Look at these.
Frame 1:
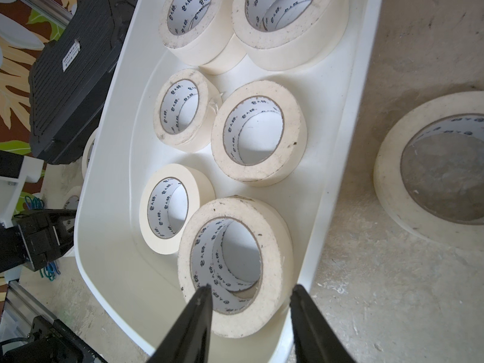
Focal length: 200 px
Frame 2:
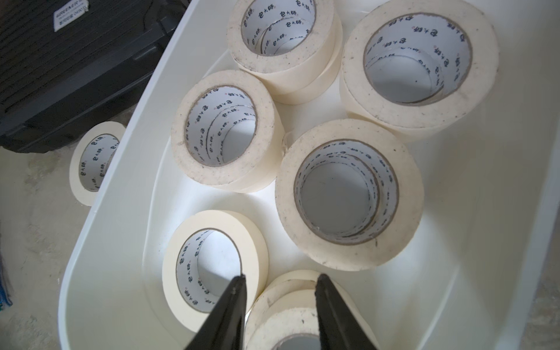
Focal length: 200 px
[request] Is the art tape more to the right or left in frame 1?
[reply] right
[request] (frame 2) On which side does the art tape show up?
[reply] left
